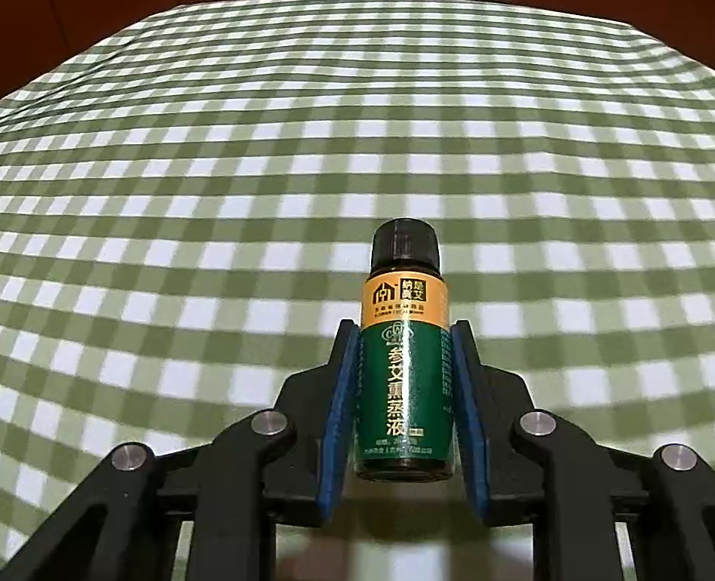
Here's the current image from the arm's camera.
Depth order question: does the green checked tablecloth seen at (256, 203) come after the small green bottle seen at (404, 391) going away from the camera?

Yes

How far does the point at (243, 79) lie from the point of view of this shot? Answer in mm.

Maybe 300 mm.

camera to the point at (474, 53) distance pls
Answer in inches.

12.5 in or so.

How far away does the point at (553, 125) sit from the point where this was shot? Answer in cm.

Looks like 23.3 cm.

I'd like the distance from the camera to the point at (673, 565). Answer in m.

0.049 m from the camera.

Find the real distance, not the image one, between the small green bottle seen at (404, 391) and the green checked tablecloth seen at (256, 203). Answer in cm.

Estimated: 14.1 cm.

